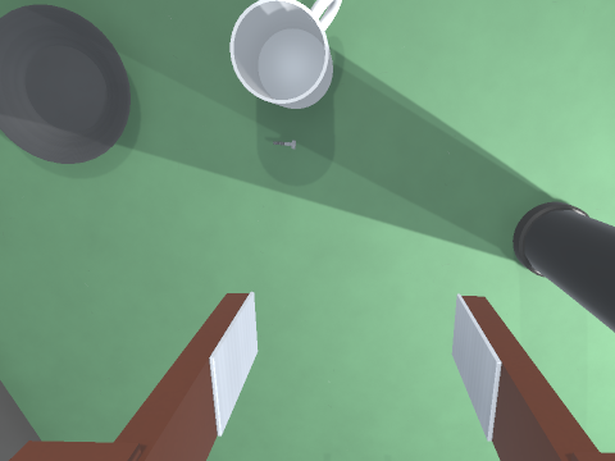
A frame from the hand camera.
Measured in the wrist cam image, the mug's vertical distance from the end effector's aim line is 13 cm up.
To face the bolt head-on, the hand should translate 8 cm to the left and 3 cm up.
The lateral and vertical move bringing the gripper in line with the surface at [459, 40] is 11 cm to the right and 14 cm up.
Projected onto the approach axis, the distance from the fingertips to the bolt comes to 34 cm.
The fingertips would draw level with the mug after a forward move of 35 cm.
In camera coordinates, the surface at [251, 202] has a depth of 46 cm.
